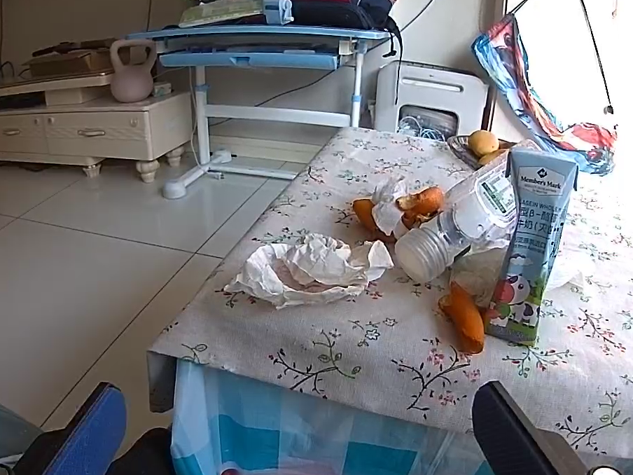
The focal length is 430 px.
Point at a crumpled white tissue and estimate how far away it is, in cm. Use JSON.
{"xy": [310, 270], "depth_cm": 28.4}
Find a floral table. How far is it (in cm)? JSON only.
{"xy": [615, 357], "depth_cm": 24.1}
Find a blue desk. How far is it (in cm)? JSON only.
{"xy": [258, 45], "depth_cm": 112.3}
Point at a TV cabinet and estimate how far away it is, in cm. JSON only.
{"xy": [61, 126], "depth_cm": 153.0}
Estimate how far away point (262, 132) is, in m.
1.69
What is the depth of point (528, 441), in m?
0.08
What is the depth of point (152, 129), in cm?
145.7
